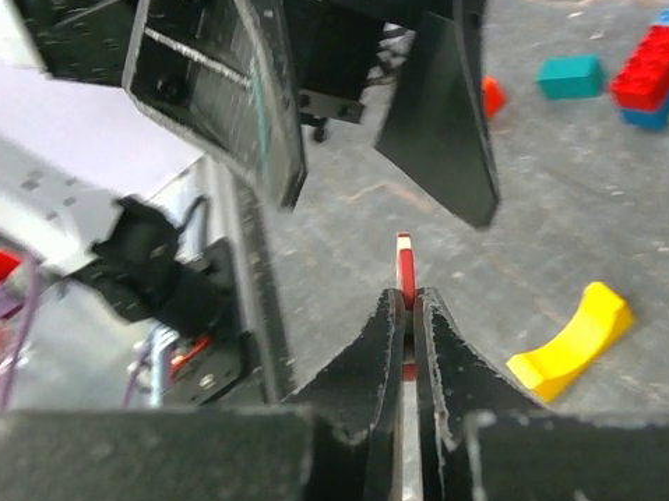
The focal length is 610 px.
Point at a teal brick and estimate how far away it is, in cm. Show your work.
Position in the image: (570, 78)
Endpoints: (536, 79), (603, 75)
Size in pixels = sqrt((603 - 536)**2 + (79 - 75)**2) = 67 px
Physical size ~ 5.4 cm
Distance from the camera = focal length * physical size / size in pixels = 610 * 5.4 / 67 = 49.2 cm
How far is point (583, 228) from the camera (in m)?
0.432
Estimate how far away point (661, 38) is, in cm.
42.8
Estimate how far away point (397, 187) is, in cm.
57.2
